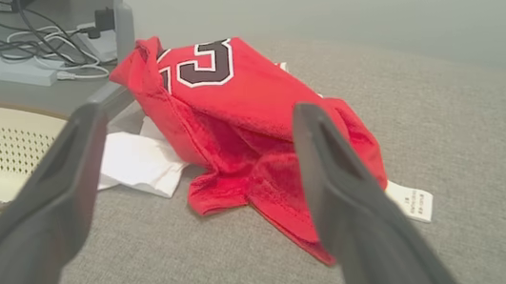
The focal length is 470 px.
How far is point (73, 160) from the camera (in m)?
0.085
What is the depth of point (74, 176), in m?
0.081
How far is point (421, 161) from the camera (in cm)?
33.2
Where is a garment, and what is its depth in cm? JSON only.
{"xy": [218, 97], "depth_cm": 31.9}
